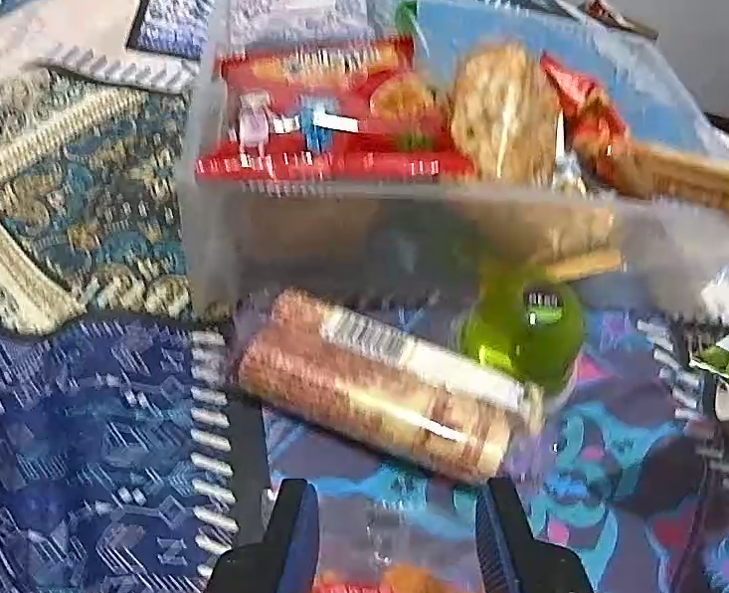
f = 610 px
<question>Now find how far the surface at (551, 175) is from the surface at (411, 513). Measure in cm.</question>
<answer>Somewhere around 16.0 cm.</answer>
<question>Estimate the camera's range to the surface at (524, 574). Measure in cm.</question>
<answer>Roughly 8.7 cm.</answer>
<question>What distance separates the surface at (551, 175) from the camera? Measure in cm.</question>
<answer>Maybe 26.2 cm.</answer>
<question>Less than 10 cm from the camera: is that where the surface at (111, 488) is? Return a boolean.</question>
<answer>false</answer>
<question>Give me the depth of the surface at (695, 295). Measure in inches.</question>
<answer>It's 11.3 in away.</answer>
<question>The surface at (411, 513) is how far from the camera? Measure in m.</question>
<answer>Roughly 0.191 m.</answer>
